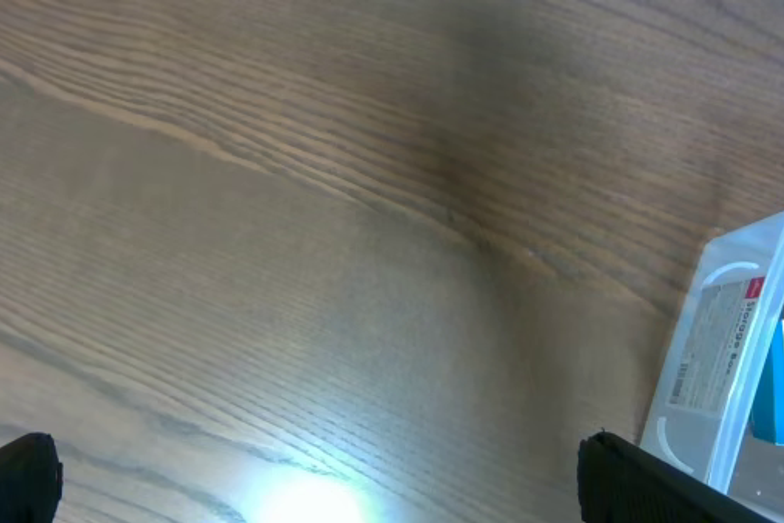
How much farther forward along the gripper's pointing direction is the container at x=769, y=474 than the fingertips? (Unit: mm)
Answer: 164 mm
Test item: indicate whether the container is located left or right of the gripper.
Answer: Right
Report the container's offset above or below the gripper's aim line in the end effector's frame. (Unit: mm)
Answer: Down by 183 mm
